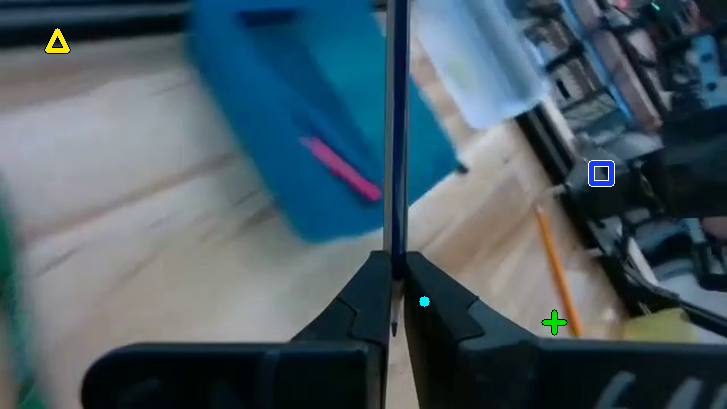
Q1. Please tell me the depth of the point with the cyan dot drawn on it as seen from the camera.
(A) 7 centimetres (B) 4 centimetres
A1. A

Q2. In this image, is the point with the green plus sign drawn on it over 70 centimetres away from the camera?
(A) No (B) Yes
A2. A

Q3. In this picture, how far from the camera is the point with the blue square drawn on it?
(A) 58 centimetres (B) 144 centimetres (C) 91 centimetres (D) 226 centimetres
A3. A

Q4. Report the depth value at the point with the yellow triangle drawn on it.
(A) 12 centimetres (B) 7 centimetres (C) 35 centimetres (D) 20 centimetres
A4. D

